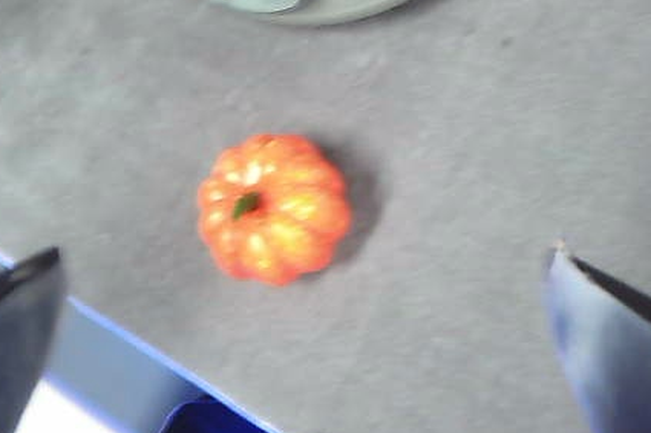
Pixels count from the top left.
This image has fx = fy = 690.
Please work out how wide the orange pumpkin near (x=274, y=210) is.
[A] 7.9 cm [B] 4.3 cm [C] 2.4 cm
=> A
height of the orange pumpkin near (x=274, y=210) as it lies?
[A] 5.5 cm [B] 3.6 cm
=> A
